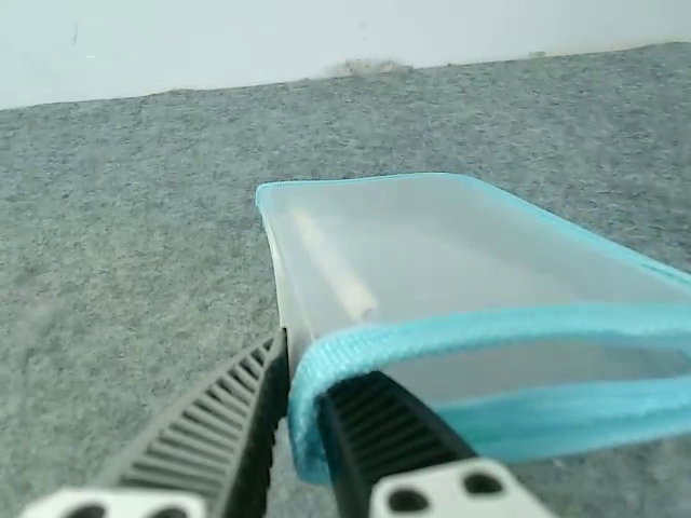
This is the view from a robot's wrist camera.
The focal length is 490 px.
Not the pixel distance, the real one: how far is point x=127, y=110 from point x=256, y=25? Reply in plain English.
Straight-line distance, point x=127, y=110 to point x=256, y=25: 11.0 centimeters.

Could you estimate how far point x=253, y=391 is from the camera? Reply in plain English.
The picture puts point x=253, y=391 at a depth of 10.3 centimeters.

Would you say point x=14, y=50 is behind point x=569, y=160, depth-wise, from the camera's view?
Yes

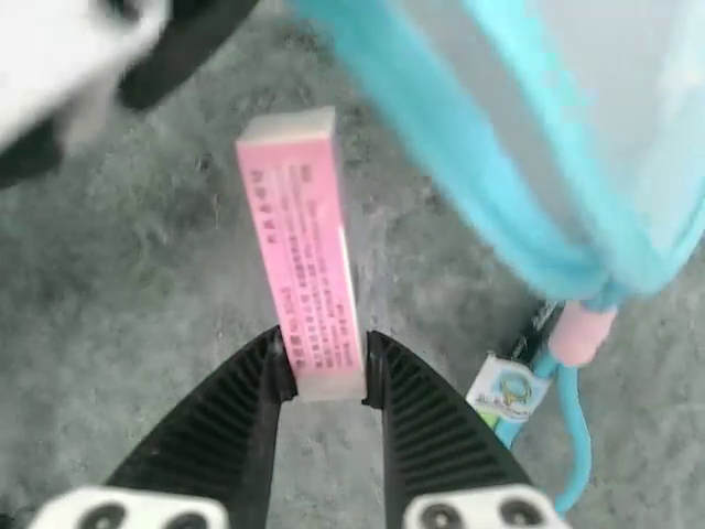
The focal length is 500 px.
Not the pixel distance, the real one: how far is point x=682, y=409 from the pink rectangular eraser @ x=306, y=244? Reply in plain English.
Straight-line distance, point x=682, y=409 to the pink rectangular eraser @ x=306, y=244: 21.9 centimeters.

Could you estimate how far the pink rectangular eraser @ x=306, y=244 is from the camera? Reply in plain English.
The picture puts the pink rectangular eraser @ x=306, y=244 at a depth of 10.8 centimeters.

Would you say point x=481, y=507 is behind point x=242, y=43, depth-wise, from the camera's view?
No

